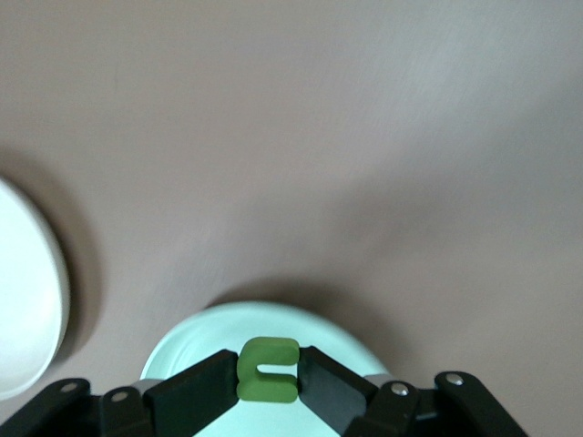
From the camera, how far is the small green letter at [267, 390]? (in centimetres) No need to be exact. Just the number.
14

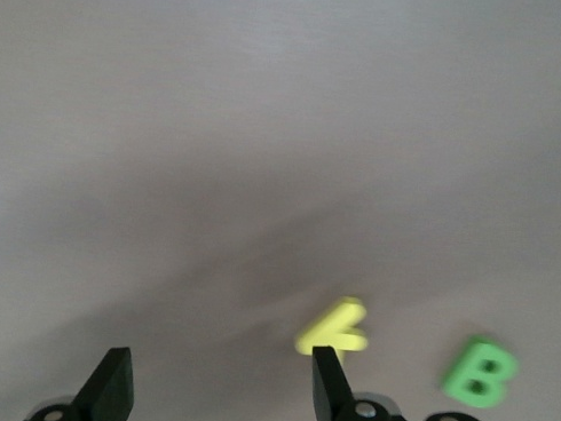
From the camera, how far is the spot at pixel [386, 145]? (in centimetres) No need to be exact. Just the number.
17

